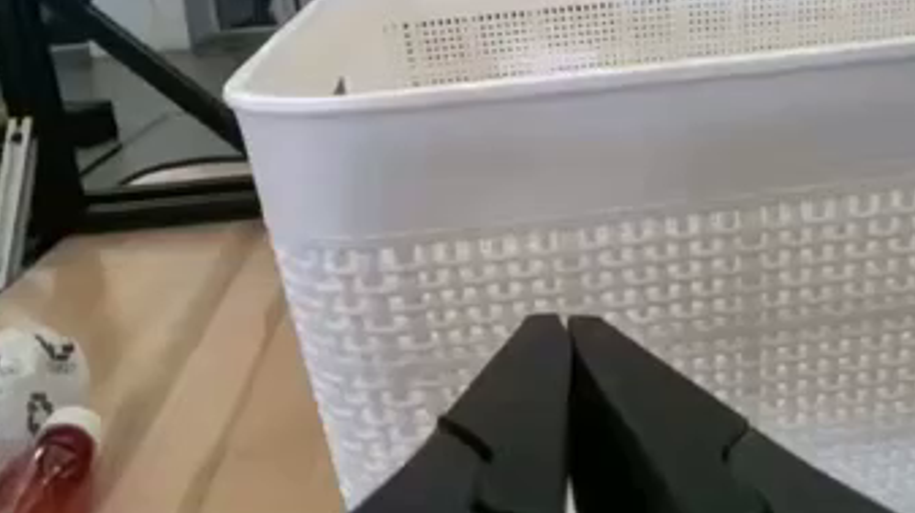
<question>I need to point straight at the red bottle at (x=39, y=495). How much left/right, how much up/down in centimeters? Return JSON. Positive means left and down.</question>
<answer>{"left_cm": 21.0, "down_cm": 21.1}</answer>
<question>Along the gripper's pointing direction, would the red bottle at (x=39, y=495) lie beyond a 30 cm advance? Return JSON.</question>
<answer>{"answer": false}</answer>
